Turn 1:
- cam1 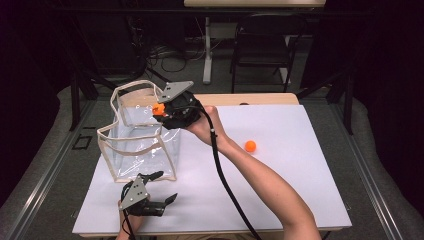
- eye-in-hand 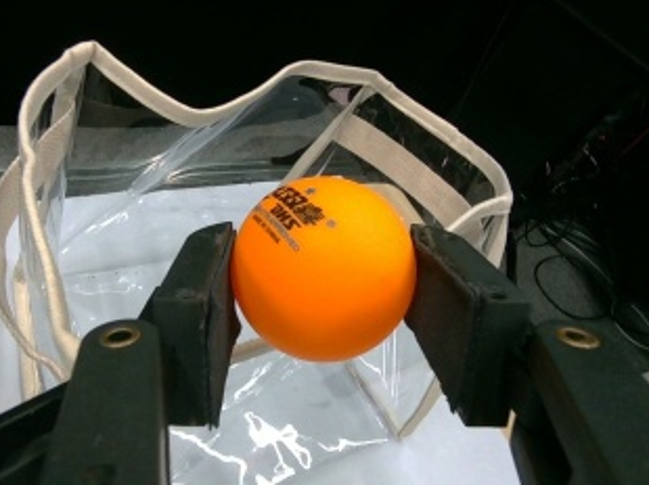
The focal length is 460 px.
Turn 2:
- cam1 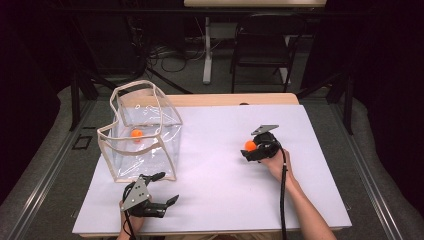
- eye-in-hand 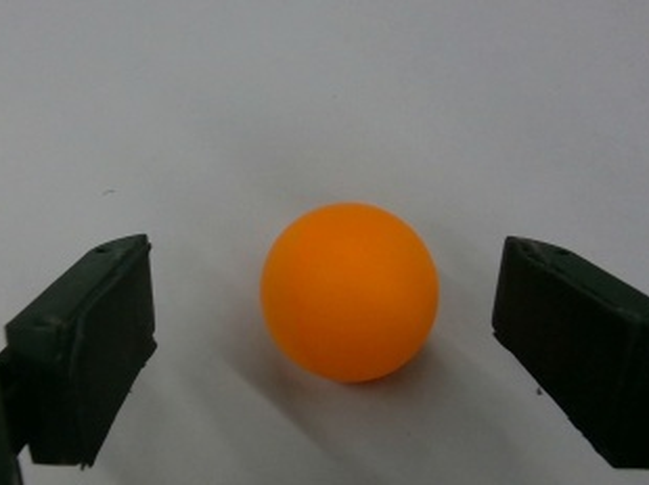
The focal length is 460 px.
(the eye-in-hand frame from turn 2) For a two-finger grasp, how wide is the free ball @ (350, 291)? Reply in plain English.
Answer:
That'd be about 0.038 m.
